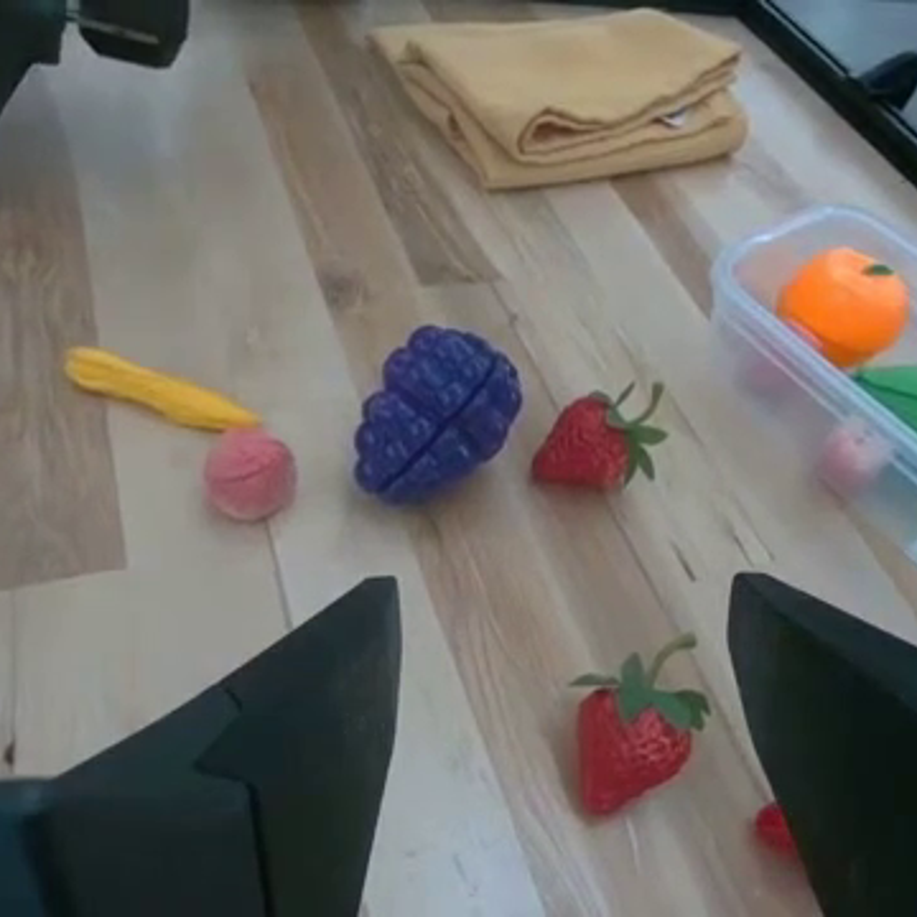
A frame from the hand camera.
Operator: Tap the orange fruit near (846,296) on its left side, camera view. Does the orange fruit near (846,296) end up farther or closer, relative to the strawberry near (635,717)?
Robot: Farther.
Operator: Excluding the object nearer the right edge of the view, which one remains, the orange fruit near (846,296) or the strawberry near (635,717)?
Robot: The strawberry.
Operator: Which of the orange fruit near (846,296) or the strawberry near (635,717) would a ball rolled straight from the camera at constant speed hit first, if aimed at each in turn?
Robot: The strawberry.
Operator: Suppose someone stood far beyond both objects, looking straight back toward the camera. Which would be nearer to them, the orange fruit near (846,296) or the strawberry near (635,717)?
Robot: The orange fruit.
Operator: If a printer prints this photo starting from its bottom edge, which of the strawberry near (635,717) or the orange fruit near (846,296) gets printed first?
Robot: The strawberry.
